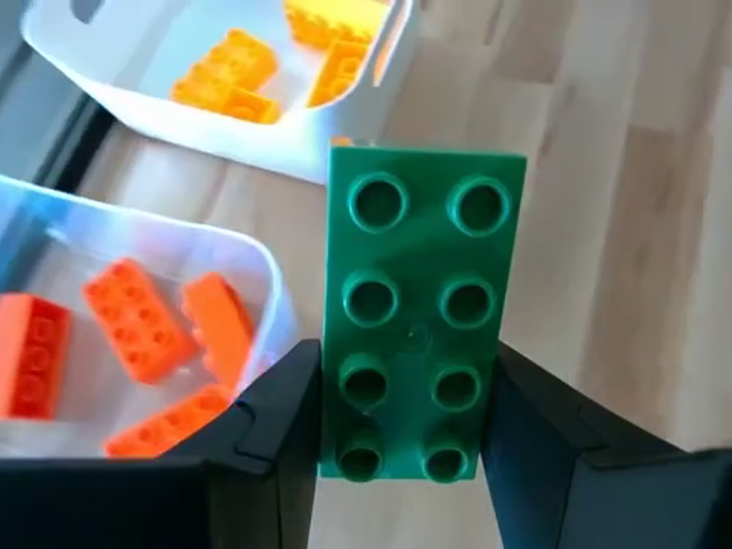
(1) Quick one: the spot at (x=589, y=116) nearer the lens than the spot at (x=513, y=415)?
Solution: no
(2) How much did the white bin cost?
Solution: Can't tell from the photo
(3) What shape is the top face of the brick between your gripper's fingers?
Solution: Rectangular
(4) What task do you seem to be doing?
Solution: Sorting toy bricks by colour
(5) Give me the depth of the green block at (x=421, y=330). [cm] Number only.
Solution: 8.6
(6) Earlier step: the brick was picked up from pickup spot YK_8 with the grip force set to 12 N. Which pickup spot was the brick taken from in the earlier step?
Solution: The brick was taken from pickup spot YK_8.
